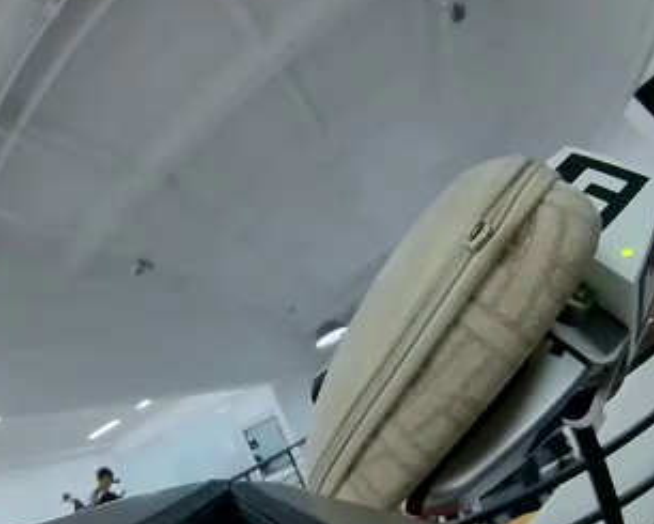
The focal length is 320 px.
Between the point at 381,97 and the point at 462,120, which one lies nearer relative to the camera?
the point at 381,97

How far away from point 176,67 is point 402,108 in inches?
116.55

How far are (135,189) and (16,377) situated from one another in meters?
2.16

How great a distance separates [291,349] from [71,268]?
17.624 feet

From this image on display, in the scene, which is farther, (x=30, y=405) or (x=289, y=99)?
(x=289, y=99)

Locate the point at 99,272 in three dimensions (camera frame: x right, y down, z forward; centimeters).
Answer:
(-274.2, 4.3, 333.5)

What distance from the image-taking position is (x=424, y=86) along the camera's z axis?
13.676 feet

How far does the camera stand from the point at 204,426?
249.58 inches

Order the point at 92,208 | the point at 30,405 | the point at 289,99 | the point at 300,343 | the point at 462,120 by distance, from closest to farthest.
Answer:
the point at 30,405
the point at 92,208
the point at 289,99
the point at 462,120
the point at 300,343

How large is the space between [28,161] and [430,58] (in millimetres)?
4361

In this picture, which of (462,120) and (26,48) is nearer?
(26,48)

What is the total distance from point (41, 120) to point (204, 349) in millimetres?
3806

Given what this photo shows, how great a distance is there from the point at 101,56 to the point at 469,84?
453.4 centimetres

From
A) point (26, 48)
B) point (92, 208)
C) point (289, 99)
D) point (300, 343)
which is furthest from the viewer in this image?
point (300, 343)

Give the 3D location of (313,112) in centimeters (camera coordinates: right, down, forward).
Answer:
(-9.6, -166.6, 362.3)

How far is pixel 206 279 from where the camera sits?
4841 millimetres

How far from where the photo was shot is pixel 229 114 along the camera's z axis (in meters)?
2.91

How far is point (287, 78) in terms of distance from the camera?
3066mm

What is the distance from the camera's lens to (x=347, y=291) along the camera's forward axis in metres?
7.78

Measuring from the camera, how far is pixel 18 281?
2293 mm

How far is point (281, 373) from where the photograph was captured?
668.0 cm

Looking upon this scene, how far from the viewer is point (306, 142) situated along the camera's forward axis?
153.78 inches

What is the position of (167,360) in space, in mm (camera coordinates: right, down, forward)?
(-2091, 1299, 3832)
